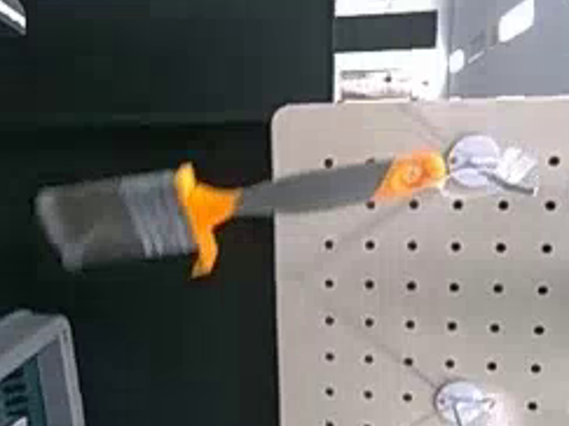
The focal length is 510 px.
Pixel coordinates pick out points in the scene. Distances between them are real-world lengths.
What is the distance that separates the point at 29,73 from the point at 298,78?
21.9 centimetres

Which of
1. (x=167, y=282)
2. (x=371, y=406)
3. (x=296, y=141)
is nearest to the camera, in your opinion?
(x=296, y=141)

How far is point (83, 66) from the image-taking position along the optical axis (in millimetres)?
403

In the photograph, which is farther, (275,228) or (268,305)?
(268,305)

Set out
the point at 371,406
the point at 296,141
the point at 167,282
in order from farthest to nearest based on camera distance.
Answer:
1. the point at 167,282
2. the point at 371,406
3. the point at 296,141

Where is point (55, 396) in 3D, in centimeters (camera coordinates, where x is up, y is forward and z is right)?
(-11.2, 30.0, -13.9)

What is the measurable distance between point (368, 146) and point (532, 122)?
0.339ft

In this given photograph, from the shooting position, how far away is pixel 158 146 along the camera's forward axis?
15.56 inches

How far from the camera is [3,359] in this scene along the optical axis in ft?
0.81

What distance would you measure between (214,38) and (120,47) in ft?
0.25

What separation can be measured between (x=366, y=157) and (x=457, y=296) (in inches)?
4.54

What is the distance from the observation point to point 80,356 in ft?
1.43

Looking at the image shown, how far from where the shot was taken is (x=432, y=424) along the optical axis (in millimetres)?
374

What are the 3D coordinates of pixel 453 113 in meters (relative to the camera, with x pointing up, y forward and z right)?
(0.064, 0.333, 0.109)

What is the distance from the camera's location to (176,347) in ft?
1.38

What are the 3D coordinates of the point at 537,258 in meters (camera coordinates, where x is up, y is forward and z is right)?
(-0.031, 0.340, 0.168)

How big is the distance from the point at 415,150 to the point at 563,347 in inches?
6.68

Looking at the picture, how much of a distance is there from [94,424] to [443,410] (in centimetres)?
30.2

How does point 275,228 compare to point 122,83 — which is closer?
point 275,228

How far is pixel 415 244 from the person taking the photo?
35.4 centimetres

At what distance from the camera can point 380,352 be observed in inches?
14.61

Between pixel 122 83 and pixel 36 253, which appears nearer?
pixel 122 83

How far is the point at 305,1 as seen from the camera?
377mm
